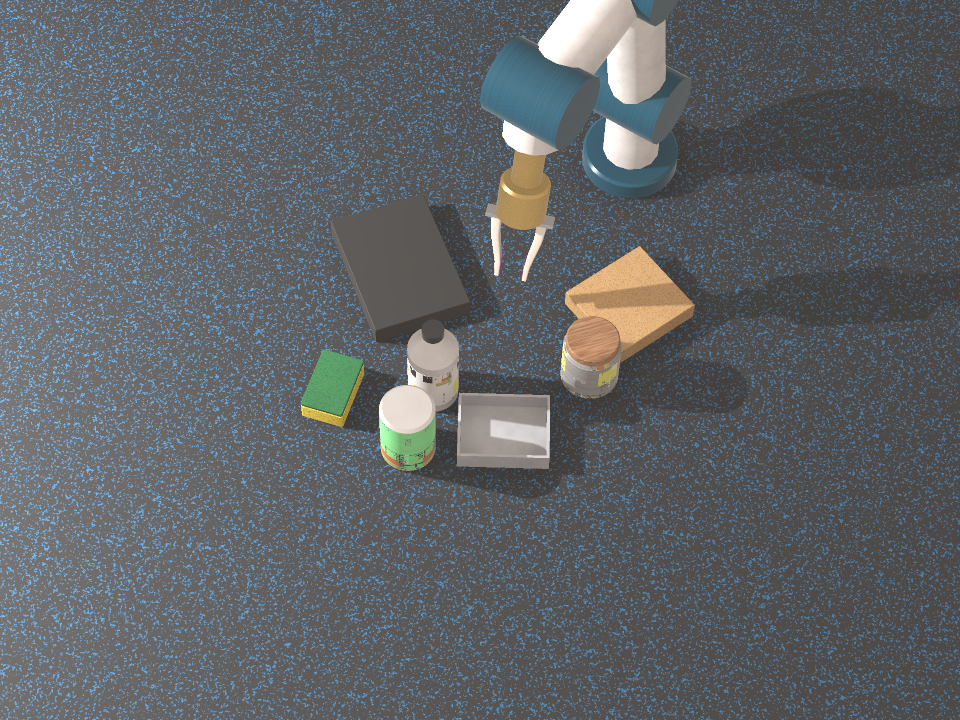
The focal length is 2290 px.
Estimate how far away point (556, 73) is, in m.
2.85
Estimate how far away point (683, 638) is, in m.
2.95
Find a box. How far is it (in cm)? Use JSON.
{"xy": [400, 267], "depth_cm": 320.4}
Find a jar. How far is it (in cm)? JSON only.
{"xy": [591, 357], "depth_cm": 305.4}
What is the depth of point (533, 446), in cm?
309.2
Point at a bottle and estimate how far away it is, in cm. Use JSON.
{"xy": [434, 363], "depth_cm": 302.3}
